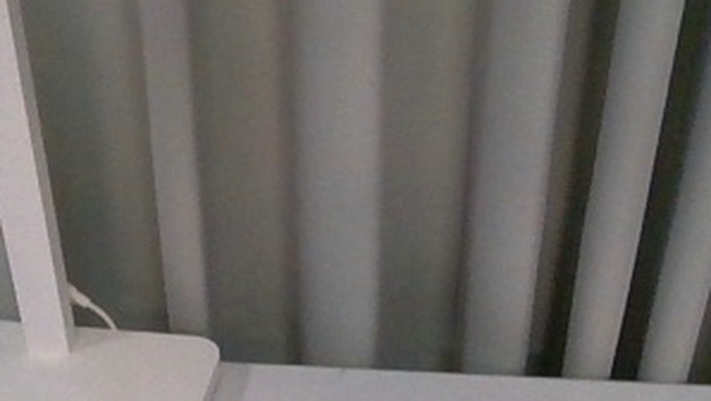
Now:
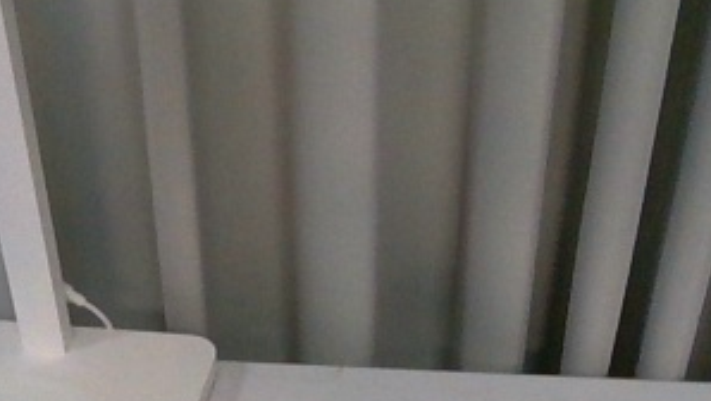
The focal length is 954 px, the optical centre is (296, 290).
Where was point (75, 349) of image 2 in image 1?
[79, 350]
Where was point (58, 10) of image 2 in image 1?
[63, 11]
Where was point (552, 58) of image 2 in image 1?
[556, 62]
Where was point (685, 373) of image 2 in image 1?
[688, 376]
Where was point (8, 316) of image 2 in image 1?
[12, 316]
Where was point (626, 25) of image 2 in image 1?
[630, 29]
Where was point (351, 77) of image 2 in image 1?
[356, 79]
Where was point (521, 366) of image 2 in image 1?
[523, 368]
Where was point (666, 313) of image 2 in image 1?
[668, 316]
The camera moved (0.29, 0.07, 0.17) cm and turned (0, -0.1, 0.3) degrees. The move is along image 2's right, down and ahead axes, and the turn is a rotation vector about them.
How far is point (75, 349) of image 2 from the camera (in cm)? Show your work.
Match in image 1: (79, 350)
Lens distortion: small
With the camera's turn undone = (79, 350) rotated by (0, 0.1, -0.3) degrees = (81, 351)
Disparity in x = 81 - 75 = 6 px, too small to triangulate
Depth by eye ≈ 61.2 cm
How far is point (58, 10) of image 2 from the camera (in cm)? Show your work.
Match in image 1: (63, 11)
Lens distortion: small
With the camera's turn undone = (63, 11) rotated by (0, 0.1, -0.3) degrees = (63, 12)
Disparity in x = 63 - 58 = 5 px, too small to triangulate
Depth by eye ≈ 57.4 cm
